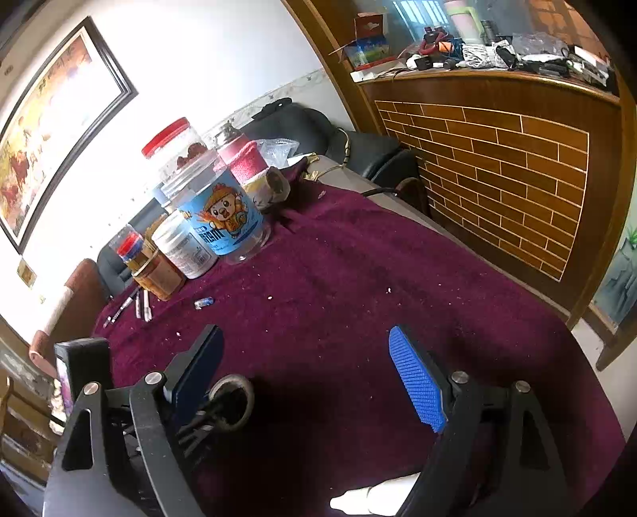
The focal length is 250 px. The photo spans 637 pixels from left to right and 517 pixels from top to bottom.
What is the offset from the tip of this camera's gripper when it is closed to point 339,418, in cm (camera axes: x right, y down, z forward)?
(2.3, 7.8, 2.2)

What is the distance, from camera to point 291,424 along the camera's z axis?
16.2 cm

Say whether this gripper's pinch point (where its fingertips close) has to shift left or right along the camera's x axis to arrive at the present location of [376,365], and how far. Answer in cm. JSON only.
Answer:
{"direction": "right", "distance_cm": 5.2}

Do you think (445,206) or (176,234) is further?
(445,206)

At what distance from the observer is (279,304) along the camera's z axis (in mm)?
265

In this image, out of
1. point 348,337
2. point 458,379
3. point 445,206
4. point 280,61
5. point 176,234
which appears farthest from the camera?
point 280,61

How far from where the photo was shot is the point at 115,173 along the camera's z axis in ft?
4.042

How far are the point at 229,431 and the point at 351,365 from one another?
127mm

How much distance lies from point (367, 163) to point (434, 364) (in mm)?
1027

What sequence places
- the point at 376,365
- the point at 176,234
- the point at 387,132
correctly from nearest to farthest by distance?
the point at 376,365 → the point at 176,234 → the point at 387,132

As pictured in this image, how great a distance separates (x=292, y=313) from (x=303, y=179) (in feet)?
0.997

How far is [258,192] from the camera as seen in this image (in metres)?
0.391

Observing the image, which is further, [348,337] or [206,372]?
[348,337]

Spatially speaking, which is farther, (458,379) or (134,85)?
(134,85)

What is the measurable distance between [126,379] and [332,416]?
0.373 m

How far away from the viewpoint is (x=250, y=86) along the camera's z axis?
1248 mm

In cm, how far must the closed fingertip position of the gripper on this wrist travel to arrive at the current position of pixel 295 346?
9.7

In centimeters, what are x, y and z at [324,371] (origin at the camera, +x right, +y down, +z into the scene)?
(1.5, 8.9, 18.5)

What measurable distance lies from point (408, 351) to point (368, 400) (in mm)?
86

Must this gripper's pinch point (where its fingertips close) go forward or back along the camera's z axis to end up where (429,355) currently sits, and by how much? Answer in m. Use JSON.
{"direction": "back", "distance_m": 0.046}

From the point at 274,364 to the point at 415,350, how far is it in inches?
6.12

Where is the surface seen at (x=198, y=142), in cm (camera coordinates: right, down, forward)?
(-14.8, -16.5, 28.8)

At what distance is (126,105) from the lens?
3.370 feet

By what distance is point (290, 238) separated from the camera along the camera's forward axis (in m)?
0.331

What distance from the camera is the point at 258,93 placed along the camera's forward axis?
4.223 feet

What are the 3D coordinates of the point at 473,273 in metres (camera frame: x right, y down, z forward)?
(0.132, 0.010, 0.160)

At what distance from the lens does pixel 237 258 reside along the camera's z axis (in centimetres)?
36.3
